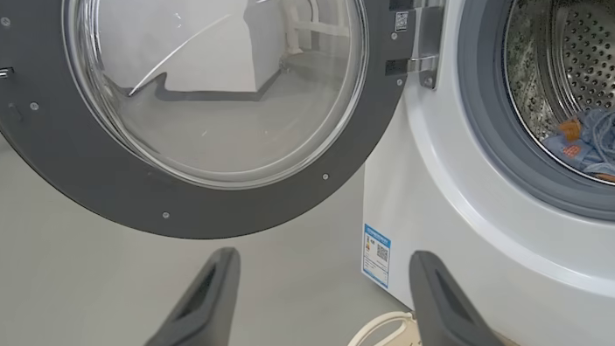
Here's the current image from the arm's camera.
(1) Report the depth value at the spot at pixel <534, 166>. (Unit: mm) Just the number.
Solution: 487
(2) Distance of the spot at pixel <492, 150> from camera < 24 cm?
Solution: No
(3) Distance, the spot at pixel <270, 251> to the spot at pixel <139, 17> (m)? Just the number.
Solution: 0.556
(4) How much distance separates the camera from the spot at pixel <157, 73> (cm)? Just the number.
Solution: 40.4
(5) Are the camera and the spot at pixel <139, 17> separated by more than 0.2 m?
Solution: Yes
